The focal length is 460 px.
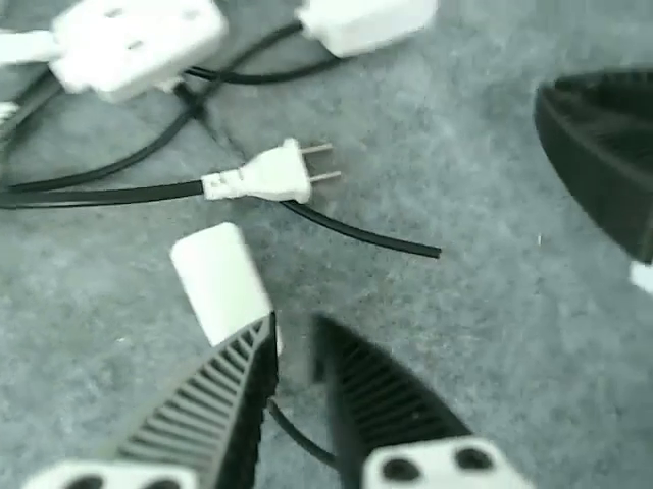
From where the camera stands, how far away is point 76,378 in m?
0.169

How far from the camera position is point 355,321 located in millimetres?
187

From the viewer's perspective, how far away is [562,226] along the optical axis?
0.206 meters

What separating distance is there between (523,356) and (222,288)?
128 mm

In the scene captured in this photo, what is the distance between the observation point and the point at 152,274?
0.178 metres

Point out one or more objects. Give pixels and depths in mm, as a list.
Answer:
- white block (219, 279): 168 mm
- loose plug (271, 174): 177 mm

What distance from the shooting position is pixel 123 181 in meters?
0.182

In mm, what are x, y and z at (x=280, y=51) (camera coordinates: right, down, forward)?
(-20, -84, 199)

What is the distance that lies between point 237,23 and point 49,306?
0.137m

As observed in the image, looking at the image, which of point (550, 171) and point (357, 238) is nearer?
point (357, 238)

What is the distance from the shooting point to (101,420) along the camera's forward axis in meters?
0.168

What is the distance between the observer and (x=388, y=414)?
0.089 metres

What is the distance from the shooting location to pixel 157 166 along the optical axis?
18.5 centimetres

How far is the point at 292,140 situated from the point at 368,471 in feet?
0.440

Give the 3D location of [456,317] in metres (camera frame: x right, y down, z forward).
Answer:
(0.055, 0.030, 0.193)

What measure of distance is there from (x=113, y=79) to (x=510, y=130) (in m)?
0.164

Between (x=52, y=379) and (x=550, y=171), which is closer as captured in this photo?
(x=52, y=379)

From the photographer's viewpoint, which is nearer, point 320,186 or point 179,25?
point 179,25
